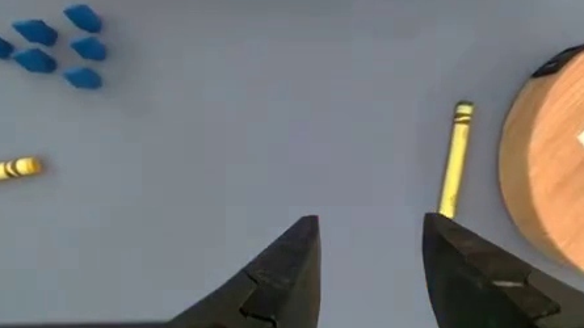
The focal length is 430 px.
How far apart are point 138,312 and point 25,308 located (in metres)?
0.057

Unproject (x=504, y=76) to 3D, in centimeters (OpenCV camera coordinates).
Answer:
(12.5, -5.1, 24.2)

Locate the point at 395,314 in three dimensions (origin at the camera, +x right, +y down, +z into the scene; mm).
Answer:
(60, 87, 241)

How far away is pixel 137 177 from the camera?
236mm

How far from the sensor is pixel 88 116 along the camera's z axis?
9.27 inches

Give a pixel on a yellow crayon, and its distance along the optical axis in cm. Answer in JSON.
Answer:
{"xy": [454, 158], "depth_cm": 23.5}

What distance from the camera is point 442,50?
240mm

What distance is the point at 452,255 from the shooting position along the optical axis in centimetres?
8.1

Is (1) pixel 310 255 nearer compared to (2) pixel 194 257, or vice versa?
(1) pixel 310 255

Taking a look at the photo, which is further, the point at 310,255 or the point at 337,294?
the point at 337,294

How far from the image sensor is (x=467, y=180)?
9.51 inches

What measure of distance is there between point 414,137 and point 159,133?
14.1 centimetres

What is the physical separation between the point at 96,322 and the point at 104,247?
0.040 m

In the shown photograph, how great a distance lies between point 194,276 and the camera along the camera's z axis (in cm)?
23.7

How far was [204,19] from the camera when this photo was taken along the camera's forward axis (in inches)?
9.30

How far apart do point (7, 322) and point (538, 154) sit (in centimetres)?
29.2

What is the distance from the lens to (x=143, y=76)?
0.236 m
